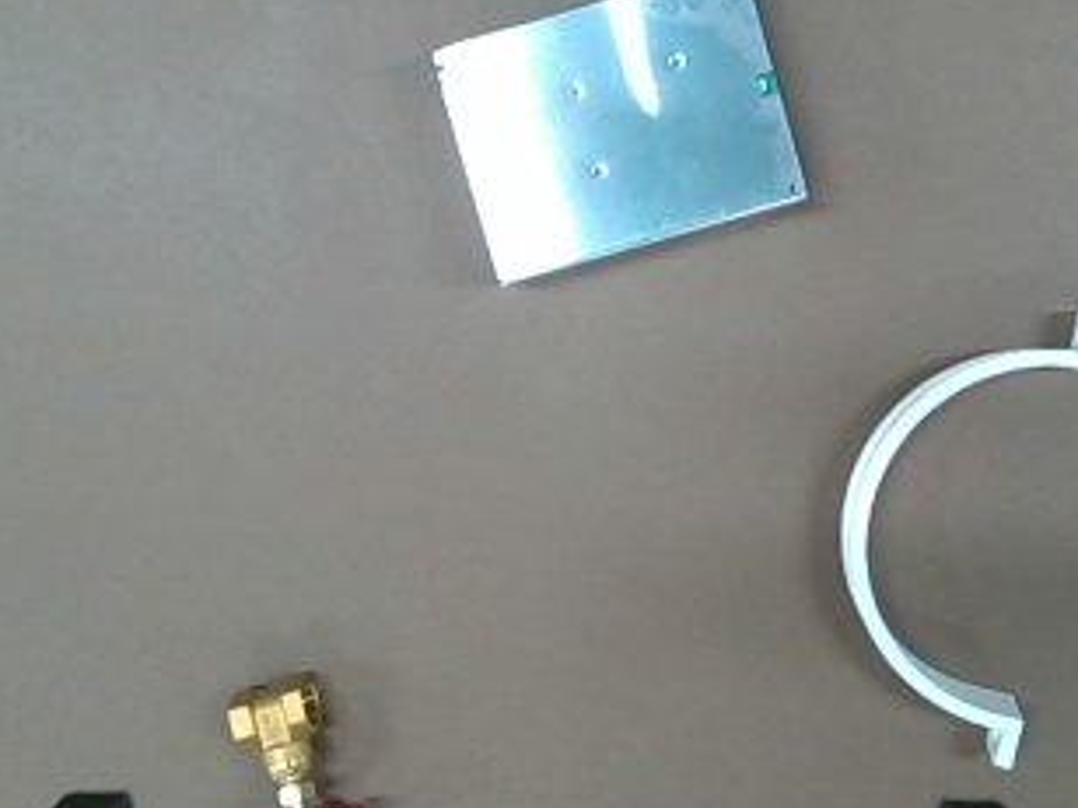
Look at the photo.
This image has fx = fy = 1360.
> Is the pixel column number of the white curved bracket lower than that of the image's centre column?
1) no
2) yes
1)
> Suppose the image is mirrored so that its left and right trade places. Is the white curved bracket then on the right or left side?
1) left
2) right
1)
